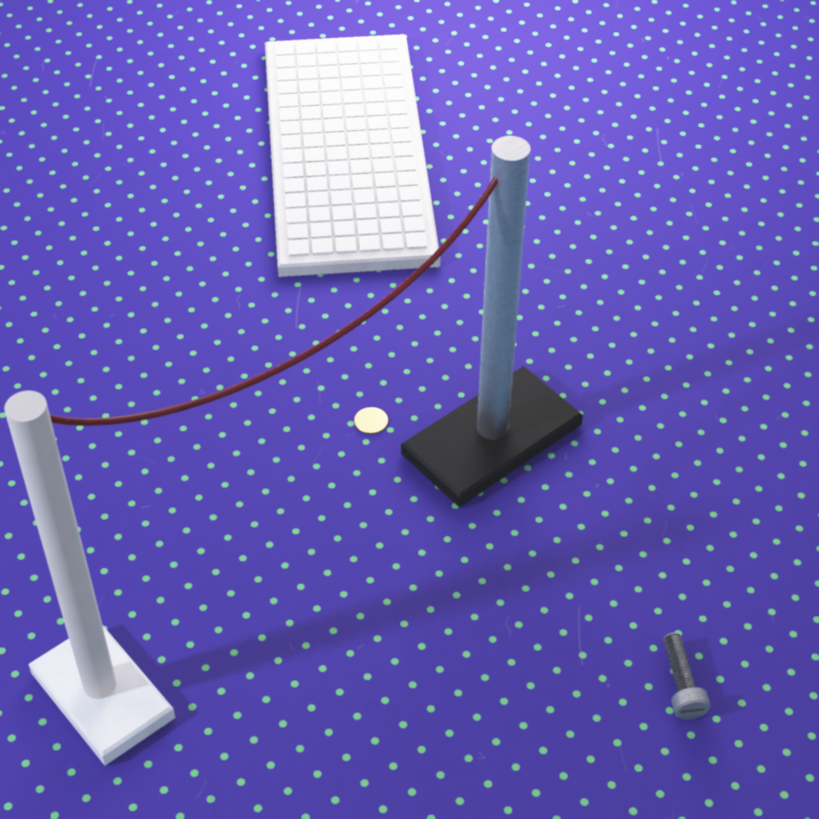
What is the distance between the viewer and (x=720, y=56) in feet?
4.85

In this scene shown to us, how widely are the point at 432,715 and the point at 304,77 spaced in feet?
2.13

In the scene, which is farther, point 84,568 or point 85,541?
point 85,541

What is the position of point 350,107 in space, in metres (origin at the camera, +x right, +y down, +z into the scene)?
(-0.052, -0.264, 1.398)

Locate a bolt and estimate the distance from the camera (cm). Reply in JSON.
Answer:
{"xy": [687, 693], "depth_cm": 100.2}

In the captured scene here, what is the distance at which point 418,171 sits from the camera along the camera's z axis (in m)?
1.35

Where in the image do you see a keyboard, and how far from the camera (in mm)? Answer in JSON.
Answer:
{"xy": [347, 157], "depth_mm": 1358}

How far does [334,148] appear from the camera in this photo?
4.467 ft

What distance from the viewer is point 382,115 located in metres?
1.39

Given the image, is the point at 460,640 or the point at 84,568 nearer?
the point at 84,568

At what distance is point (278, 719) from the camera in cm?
101.4

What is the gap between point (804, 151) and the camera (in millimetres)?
1388

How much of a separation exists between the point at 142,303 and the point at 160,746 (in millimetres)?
397

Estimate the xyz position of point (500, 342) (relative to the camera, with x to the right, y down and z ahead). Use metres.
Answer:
(0.061, -0.045, 1.074)

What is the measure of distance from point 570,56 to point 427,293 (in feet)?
1.12

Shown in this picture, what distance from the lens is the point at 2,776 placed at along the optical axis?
38.84 inches

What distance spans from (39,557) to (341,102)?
52.2 centimetres

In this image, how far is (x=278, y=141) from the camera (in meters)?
1.37

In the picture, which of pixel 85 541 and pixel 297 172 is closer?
pixel 85 541
